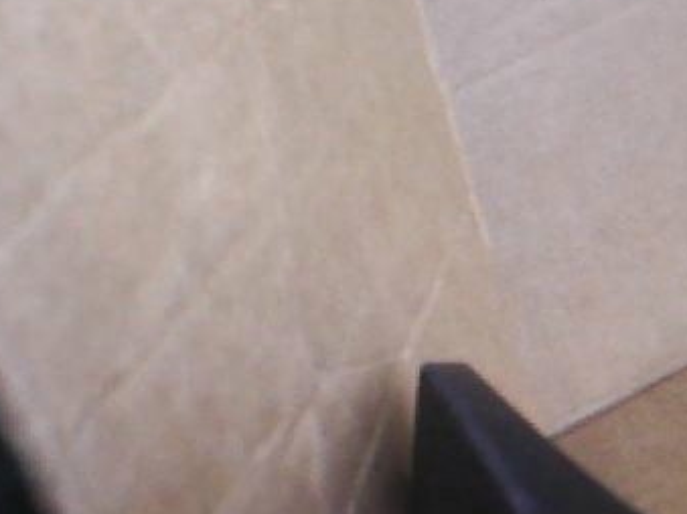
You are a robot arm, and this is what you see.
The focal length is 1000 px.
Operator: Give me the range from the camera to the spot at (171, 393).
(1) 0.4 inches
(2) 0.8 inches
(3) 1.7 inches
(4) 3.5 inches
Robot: 4
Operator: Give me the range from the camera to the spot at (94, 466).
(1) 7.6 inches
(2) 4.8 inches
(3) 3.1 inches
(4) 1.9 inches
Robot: 3
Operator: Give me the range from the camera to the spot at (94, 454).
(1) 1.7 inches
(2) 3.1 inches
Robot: 2
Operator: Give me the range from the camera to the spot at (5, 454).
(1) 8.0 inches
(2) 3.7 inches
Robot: 2
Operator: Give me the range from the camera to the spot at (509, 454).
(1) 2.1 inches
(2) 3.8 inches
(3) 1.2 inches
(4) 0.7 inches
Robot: 2
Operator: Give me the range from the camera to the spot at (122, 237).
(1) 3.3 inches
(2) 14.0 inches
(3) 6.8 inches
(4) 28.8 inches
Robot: 1
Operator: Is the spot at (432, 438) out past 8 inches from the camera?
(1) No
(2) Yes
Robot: 1
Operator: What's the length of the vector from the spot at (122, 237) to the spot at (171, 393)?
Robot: 0.6 inches
